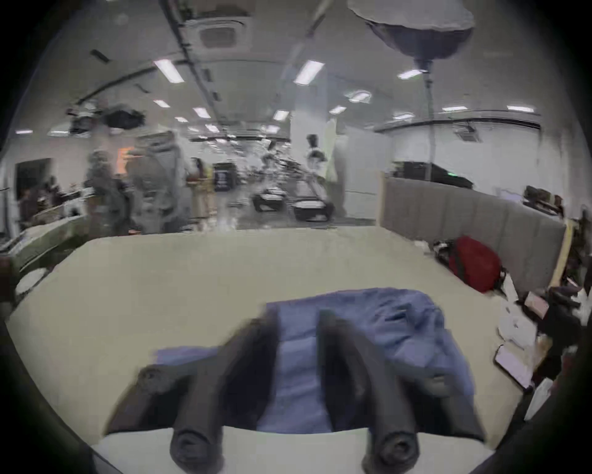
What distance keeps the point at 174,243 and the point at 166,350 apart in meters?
0.593

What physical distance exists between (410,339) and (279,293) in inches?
12.69

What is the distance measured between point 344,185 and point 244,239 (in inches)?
108.64

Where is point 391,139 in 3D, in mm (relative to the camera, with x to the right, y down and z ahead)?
(1843, -1903, 2766)

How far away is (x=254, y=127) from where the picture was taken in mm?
6292

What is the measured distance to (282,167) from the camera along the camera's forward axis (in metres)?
3.412

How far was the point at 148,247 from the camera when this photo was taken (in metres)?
0.610

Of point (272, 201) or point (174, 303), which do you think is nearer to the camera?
point (174, 303)

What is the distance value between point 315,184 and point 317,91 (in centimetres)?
445.1

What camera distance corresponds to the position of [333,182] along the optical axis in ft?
11.466

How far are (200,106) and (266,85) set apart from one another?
2.617 m

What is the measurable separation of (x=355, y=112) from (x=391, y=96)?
1.906 metres

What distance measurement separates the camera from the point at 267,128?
635.2 centimetres

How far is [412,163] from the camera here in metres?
3.457

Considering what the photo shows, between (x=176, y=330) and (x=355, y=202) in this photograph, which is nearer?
(x=176, y=330)

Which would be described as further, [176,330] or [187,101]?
[187,101]

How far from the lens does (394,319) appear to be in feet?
1.062

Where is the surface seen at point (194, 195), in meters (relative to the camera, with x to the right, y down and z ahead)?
(-0.966, -0.394, 1.449)

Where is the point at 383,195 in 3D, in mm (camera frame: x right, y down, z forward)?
(584, -287, 1077)

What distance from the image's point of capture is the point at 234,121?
19.642 feet

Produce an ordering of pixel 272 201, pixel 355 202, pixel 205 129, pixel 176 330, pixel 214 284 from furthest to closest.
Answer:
pixel 205 129 > pixel 272 201 > pixel 355 202 > pixel 214 284 > pixel 176 330

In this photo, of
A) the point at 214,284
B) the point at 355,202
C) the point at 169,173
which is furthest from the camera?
the point at 355,202

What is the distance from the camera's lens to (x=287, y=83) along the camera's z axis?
4.478m
